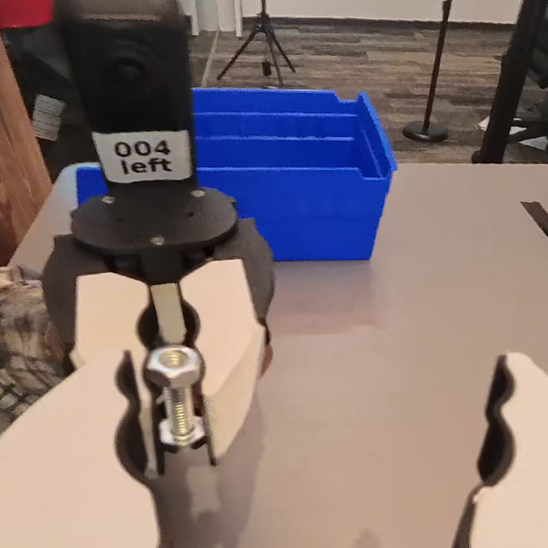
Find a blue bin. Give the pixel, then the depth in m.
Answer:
(300, 197), 0.495 m

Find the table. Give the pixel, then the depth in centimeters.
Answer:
(365, 334), 44.6 centimeters

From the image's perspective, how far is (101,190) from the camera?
19.02 inches

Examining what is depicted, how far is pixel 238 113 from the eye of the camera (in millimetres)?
661

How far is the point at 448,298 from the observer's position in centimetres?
48.7

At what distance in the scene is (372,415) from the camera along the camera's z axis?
367 mm

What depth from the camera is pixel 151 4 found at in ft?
0.678

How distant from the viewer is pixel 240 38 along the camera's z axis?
4.725 meters

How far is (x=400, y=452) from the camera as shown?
1.108ft

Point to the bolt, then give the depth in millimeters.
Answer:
(177, 410), 154 millimeters

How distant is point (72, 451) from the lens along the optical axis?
0.087 metres
